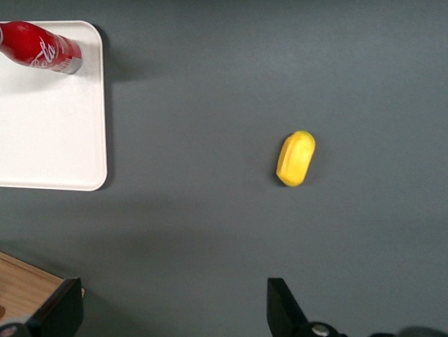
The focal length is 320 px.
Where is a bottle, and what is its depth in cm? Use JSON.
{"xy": [29, 45], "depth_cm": 37.1}
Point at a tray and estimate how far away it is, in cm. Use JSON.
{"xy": [10, 124], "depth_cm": 52.5}
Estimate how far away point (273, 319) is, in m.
0.125
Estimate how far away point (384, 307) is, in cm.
52.8
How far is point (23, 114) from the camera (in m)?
0.519
